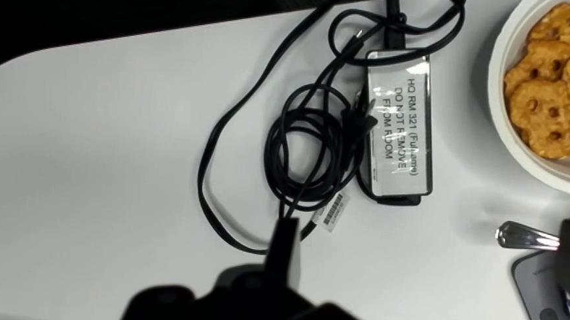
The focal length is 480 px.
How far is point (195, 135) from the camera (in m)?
0.39
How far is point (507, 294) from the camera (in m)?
0.39
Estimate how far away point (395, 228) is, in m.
0.39
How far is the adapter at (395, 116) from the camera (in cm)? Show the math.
True size ≈ 9.5 cm
Edges: (395, 64), (397, 195)
Apparent size = √((397 − 395)² + (195 − 64)²) = 131 px
Distance = focal length × true size ÷ apparent size = 480 × 9.5 ÷ 131 = 34.8 cm
